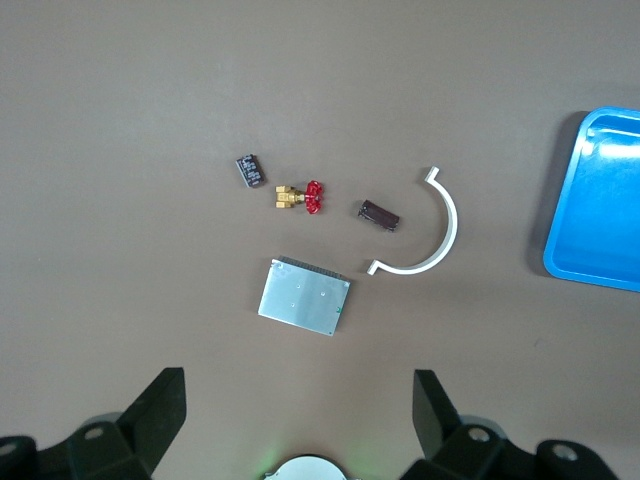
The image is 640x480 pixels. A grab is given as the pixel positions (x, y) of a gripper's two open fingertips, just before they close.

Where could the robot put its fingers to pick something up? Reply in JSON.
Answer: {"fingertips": [[300, 195], [326, 198]]}

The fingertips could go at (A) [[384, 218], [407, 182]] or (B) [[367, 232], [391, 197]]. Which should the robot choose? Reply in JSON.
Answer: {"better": "B", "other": "finger_hits_object"}

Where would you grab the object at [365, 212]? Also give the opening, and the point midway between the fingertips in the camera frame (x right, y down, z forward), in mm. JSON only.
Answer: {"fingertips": [[371, 227], [385, 202]], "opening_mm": 45, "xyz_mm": [90, -47, 631]}

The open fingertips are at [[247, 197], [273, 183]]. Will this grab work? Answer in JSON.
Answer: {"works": false, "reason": "slips"}

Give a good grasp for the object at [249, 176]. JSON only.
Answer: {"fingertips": [[238, 177], [265, 165]]}

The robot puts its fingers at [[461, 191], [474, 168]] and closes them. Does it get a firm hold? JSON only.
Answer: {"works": false, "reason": "misses"}

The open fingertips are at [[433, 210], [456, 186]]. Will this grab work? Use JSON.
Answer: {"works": true}

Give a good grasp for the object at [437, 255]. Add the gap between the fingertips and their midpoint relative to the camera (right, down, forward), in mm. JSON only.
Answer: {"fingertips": [[437, 229], [460, 225]], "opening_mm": 38, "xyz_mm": [204, -28, 630]}

